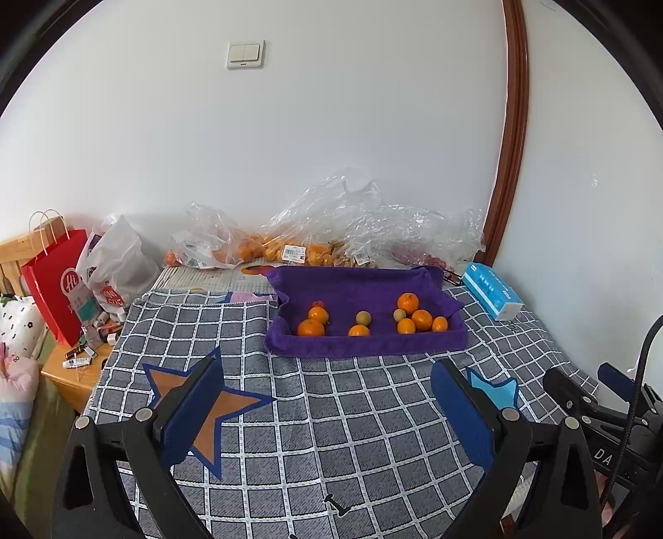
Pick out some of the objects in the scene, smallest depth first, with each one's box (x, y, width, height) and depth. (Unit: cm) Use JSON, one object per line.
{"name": "orange fruit", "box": [297, 319, 28, 18], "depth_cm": 37.4}
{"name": "orange fruit", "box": [348, 324, 22, 12], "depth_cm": 38.4}
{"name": "orange fruit", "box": [397, 318, 19, 16], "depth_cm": 40.8}
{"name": "orange fruit", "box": [307, 306, 22, 19], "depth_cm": 41.1}
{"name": "orange fruit", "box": [432, 316, 16, 16], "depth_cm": 41.9}
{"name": "green round fruit", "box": [356, 311, 16, 15], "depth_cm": 42.5}
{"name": "orange fruit", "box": [411, 309, 22, 22], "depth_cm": 42.8}
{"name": "clear plastic bag", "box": [165, 203, 99, 66], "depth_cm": 43.9}
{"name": "orange fruit", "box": [397, 293, 22, 23], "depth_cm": 45.7}
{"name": "white plastic bag", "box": [76, 216, 83, 97], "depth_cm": 46.0}
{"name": "blue tissue pack", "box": [462, 262, 61, 59], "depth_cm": 47.2}
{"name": "purple fabric tray", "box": [265, 266, 202, 92], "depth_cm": 51.5}
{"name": "clear plastic bag", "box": [344, 205, 140, 67], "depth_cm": 55.9}
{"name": "clear plastic bag", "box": [261, 169, 123, 97], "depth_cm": 59.0}

